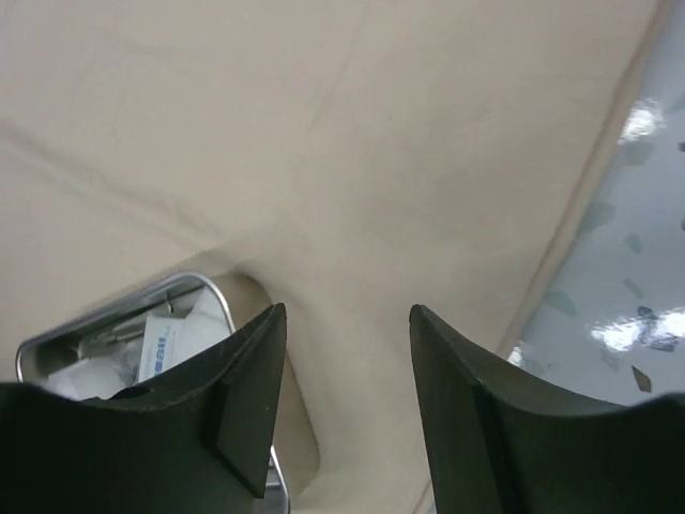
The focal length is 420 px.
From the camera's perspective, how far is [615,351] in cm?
18.9

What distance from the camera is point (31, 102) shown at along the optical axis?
361 mm

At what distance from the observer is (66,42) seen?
0.330 metres

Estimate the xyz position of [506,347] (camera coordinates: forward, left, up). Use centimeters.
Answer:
(20.9, -7.7, -4.2)

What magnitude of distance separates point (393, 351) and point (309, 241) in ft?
0.263

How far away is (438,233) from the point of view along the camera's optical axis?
0.217 metres

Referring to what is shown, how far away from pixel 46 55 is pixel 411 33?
0.317 meters

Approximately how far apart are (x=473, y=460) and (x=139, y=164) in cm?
31.4

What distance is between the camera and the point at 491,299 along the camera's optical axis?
20.9 centimetres

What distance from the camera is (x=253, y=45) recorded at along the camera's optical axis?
0.831 feet

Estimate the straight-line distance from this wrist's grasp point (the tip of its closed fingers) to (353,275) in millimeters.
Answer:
91

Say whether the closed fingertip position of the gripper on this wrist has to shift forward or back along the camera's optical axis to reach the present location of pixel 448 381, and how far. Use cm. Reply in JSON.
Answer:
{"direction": "back", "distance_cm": 6.0}

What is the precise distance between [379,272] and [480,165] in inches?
3.00

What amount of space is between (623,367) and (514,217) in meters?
0.083

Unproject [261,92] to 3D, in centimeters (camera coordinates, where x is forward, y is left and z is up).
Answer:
(25.4, 5.4, 10.4)

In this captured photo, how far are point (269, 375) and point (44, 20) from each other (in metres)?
0.393

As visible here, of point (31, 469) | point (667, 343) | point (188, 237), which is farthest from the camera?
point (188, 237)

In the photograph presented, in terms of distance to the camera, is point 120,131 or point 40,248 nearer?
point 120,131

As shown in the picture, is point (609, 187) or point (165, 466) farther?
point (609, 187)

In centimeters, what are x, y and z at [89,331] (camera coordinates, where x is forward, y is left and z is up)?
(32.2, 20.2, -5.2)

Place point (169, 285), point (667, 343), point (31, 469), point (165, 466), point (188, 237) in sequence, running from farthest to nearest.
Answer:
1. point (188, 237)
2. point (169, 285)
3. point (667, 343)
4. point (165, 466)
5. point (31, 469)

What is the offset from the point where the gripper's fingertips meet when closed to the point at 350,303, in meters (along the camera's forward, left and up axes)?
(0.094, -0.001, -0.005)

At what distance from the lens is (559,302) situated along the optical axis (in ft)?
0.645

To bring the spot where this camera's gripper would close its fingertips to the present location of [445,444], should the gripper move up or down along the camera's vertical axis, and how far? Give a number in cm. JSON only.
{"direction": "down", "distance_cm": 2.2}

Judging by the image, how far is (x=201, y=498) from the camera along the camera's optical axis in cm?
7.1

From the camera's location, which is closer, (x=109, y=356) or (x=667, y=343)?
(x=667, y=343)

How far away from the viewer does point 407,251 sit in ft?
0.738
